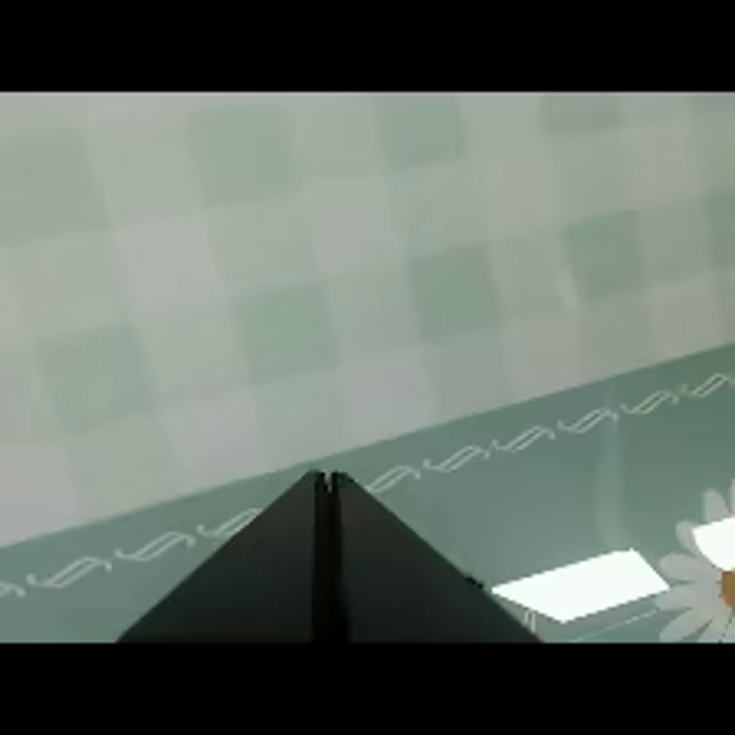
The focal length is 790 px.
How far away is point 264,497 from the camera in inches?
13.42

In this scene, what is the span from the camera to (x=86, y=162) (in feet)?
0.991

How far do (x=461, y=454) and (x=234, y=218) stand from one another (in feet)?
0.484

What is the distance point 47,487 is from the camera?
12.36 inches

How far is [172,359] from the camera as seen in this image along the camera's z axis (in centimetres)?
32.1

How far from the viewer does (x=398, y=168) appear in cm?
33.8

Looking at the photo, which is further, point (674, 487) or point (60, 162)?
point (674, 487)

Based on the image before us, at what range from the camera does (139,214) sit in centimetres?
31.0

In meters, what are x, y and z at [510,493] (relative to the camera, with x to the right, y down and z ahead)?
(0.080, 0.054, 0.375)

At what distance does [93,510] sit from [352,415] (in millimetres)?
115

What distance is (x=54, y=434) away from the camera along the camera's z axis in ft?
1.024

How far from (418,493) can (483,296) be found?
95mm

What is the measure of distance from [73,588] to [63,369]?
0.091 meters

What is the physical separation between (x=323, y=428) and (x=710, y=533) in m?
0.220

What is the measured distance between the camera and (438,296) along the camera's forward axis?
1.151 ft

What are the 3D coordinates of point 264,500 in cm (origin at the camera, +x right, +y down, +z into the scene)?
(-3.4, 5.2, 34.1)

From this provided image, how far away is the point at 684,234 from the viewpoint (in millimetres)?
383

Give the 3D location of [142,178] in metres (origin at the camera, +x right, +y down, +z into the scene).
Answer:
(-0.078, -0.079, 0.309)

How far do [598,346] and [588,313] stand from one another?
0.017 meters
